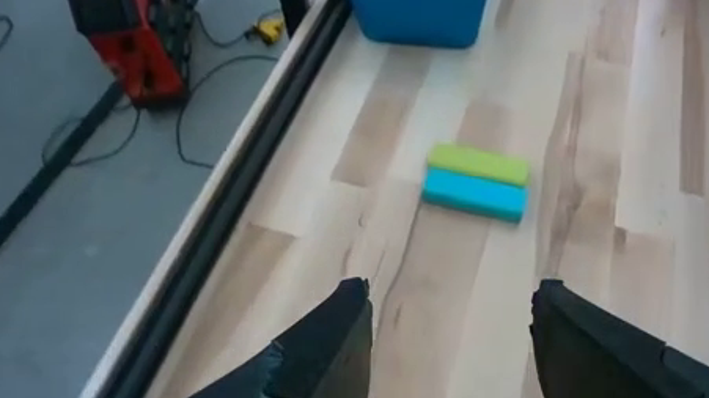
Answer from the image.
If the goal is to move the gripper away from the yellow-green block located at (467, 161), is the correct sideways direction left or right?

left

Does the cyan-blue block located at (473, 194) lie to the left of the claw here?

no

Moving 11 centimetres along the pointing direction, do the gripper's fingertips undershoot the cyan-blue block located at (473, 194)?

yes

